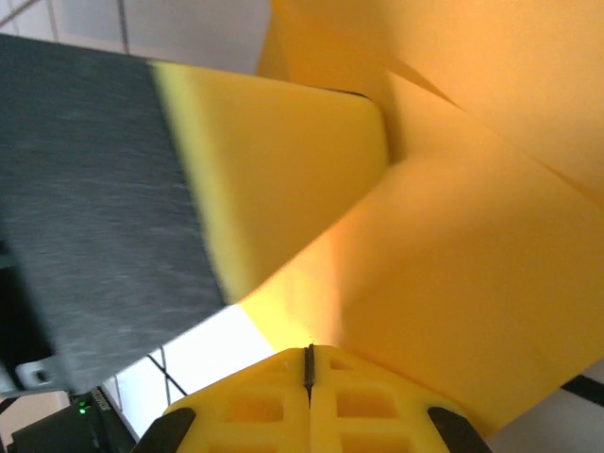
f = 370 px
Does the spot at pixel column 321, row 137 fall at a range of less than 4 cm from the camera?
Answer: Nope
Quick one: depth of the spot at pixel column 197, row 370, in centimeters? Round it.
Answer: Around 17 cm.
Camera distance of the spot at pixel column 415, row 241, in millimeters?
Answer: It's roughly 76 mm from the lens.
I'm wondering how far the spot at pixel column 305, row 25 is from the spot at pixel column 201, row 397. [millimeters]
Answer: Around 81 mm.
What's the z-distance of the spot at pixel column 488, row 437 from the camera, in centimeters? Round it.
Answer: Roughly 7 cm.
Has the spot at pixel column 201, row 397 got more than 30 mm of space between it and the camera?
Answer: Yep
